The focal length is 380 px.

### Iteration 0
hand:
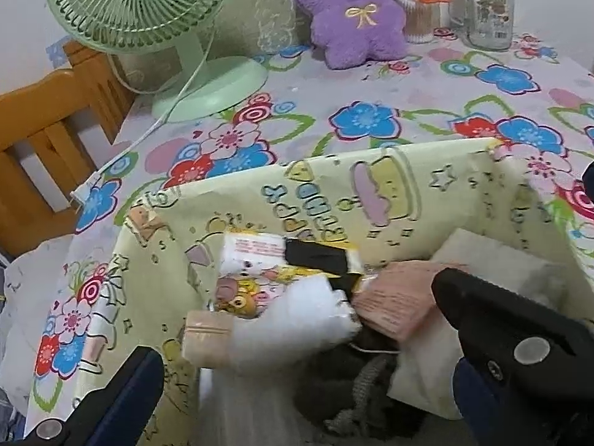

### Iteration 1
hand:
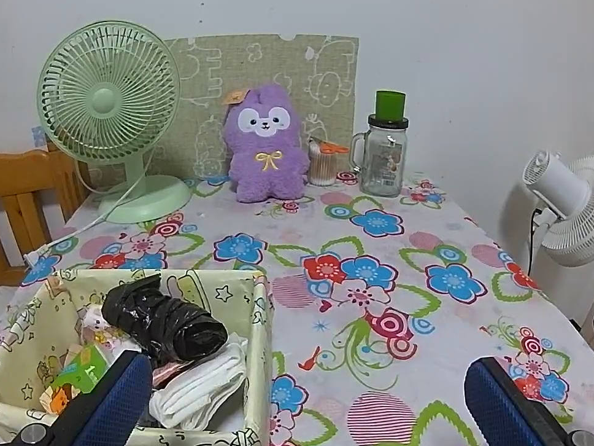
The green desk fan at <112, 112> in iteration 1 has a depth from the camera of 44.3 cm.
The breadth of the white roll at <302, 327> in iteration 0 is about 3.2 cm.
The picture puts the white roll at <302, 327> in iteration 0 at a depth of 17.3 cm.
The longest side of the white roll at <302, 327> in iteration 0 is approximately 6.2 cm.
